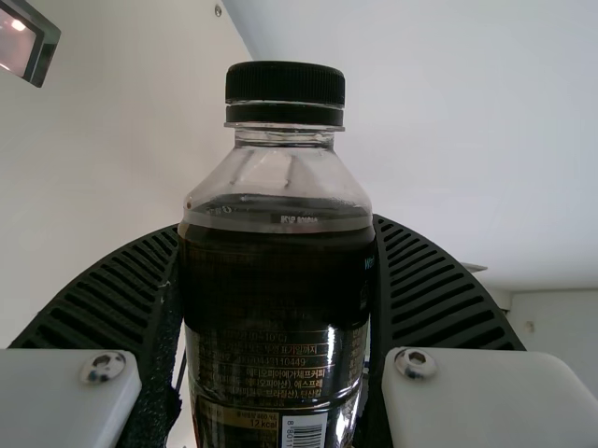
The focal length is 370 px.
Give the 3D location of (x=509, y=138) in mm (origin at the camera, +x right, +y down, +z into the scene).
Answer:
(382, -145, 655)

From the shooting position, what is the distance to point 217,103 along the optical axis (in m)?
0.53

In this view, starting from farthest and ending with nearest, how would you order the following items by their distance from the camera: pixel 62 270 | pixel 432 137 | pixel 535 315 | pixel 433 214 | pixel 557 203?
pixel 535 315 > pixel 433 214 > pixel 557 203 > pixel 432 137 > pixel 62 270

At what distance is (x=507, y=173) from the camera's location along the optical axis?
0.76 meters

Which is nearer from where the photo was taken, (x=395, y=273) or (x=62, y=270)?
(x=395, y=273)

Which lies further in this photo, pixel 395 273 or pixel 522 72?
pixel 522 72

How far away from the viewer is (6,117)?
0.26m

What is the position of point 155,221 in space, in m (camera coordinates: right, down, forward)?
(-0.175, 0.004, 0.444)

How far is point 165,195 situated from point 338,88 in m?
0.39

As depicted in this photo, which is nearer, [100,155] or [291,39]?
[100,155]

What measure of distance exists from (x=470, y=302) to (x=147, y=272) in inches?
3.32

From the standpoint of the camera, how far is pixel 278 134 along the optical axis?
105 millimetres

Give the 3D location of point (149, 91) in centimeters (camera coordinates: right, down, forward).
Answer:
(-16.2, -13.8, 39.2)

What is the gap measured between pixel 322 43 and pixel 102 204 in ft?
1.36

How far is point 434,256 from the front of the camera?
0.10 m

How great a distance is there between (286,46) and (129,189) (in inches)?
14.46

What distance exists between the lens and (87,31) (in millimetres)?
309

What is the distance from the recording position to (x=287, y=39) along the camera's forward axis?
59.1 centimetres

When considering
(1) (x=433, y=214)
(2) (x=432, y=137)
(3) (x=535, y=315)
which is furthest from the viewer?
(3) (x=535, y=315)

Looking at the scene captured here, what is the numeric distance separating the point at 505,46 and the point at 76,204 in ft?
1.84

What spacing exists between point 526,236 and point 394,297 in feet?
3.67

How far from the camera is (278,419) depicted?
0.333 feet

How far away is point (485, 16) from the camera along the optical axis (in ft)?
1.53
